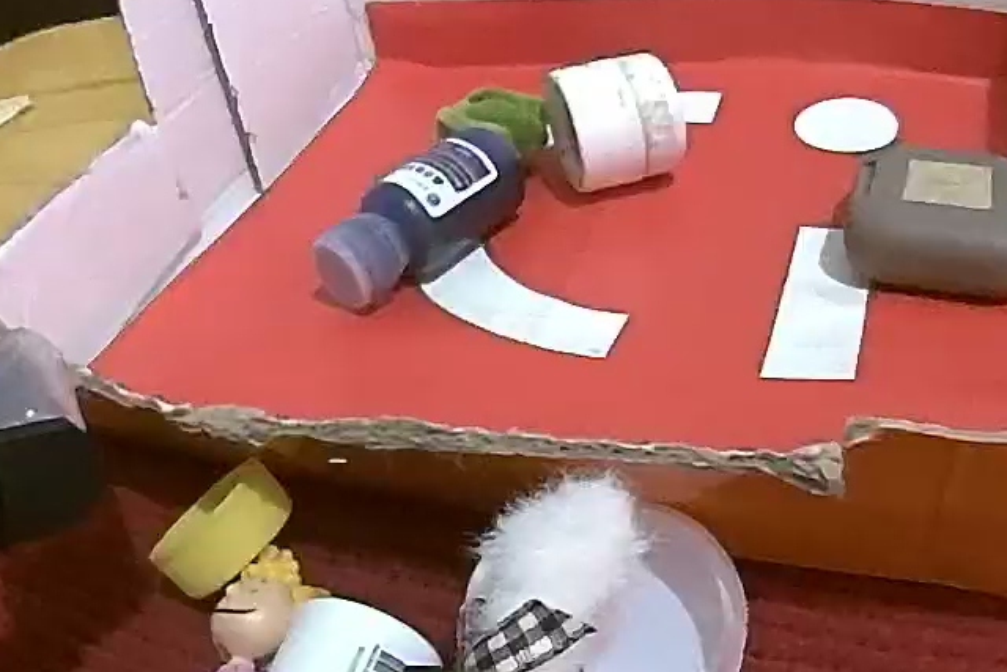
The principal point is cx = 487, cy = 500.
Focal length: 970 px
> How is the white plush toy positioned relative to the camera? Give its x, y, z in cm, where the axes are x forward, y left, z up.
(12.1, -1.1, -1.2)
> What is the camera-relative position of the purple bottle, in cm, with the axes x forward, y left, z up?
(23.7, 1.2, 6.1)
